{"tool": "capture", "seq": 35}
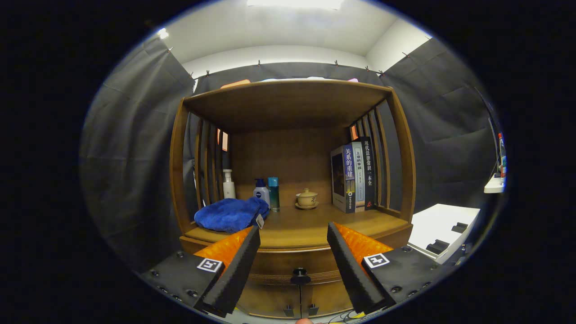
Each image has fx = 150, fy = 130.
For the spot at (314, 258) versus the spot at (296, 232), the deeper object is the spot at (296, 232).
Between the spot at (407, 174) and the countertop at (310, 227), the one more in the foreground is the spot at (407, 174).
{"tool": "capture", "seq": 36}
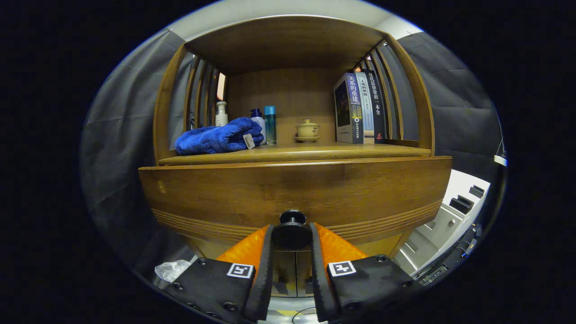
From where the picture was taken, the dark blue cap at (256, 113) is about forty-seven centimetres away.
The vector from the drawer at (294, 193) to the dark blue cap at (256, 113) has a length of forty-two centimetres.
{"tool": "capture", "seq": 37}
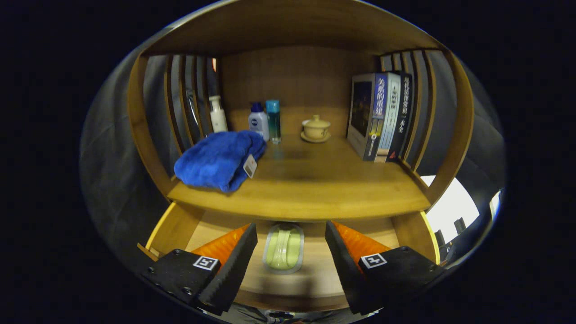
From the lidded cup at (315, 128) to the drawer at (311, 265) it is thirty-nine centimetres.
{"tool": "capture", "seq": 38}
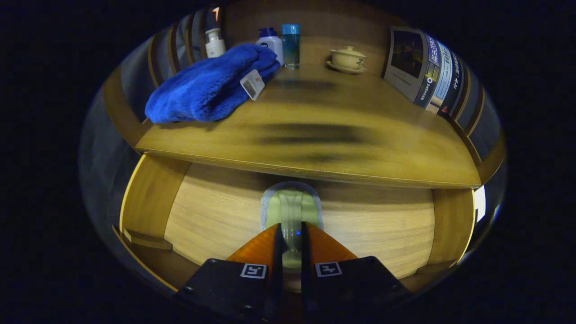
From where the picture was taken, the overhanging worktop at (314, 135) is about twelve centimetres away.
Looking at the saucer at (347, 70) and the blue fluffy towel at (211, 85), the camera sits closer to the blue fluffy towel.
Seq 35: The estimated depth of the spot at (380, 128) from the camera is thirty-eight centimetres.
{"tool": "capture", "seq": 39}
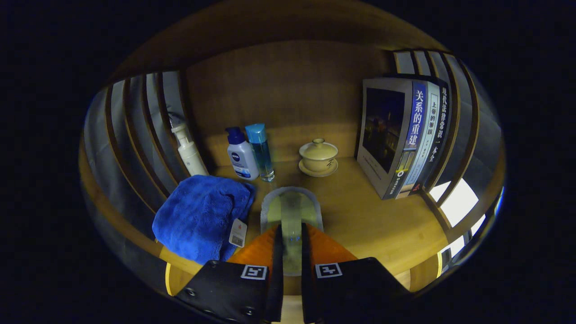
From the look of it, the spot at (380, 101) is twenty-one centimetres from the camera.
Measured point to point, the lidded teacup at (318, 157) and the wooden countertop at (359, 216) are sixteen centimetres apart.
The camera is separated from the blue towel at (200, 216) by seventeen centimetres.
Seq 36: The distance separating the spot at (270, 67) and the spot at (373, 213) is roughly sixty-six centimetres.
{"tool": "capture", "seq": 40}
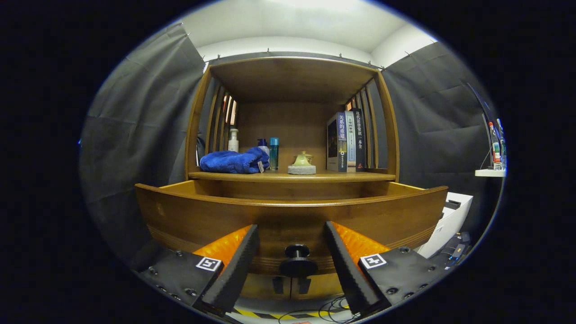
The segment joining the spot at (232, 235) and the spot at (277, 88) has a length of sixty-two centimetres.
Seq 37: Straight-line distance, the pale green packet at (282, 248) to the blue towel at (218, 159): twenty-two centimetres.
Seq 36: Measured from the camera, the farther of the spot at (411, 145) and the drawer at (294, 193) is the spot at (411, 145).
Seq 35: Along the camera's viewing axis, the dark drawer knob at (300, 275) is twenty-two centimetres out.
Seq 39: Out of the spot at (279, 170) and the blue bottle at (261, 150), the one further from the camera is the spot at (279, 170).
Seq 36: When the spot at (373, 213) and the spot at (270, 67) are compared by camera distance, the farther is the spot at (270, 67).
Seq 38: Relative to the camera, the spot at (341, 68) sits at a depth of twenty-three centimetres.
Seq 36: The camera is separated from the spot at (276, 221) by seventeen centimetres.
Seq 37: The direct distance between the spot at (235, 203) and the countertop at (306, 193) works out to thirteen centimetres.
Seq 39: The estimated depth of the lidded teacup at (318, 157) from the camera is thirty centimetres.
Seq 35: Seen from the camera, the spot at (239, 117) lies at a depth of forty-six centimetres.
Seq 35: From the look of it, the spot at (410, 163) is twenty-six centimetres from the camera.
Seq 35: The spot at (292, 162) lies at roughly sixty-four centimetres from the camera.
